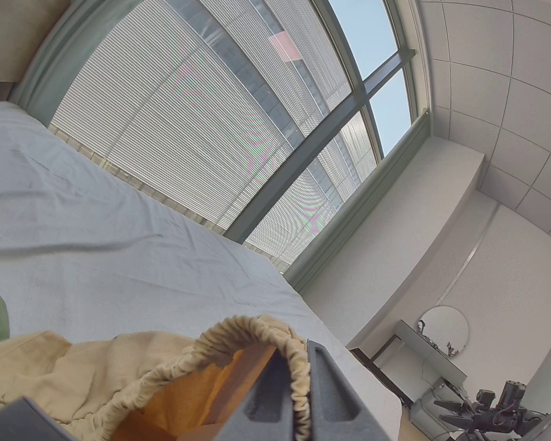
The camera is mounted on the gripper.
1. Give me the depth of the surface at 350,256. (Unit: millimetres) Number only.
2086
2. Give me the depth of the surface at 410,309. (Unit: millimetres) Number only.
2087
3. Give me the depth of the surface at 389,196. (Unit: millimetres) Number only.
2154
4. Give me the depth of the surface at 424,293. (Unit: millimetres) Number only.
2072
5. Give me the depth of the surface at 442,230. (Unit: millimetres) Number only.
1695
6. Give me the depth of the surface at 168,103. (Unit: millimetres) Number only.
964
